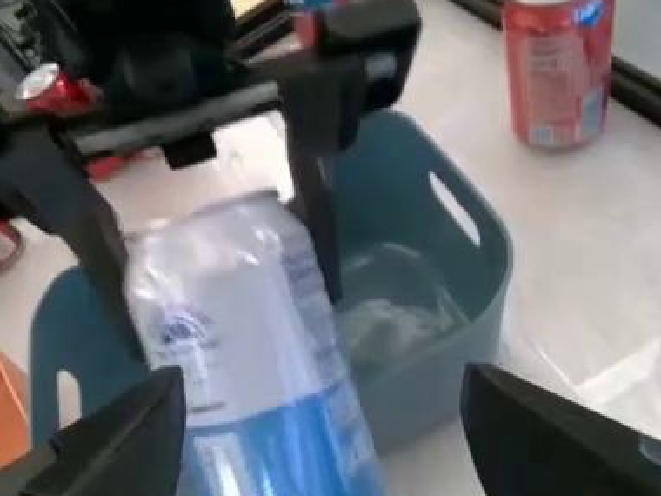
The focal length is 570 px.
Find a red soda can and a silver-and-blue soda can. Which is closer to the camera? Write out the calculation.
Red soda can: pixel (557, 18), depth: about 34.6 cm
Silver-and-blue soda can: pixel (232, 314), depth: about 16.9 cm
Comparison: 16.9 < 34.6
Closer: silver-and-blue soda can
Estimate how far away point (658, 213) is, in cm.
37.8
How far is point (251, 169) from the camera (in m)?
0.573
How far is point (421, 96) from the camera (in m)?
0.532
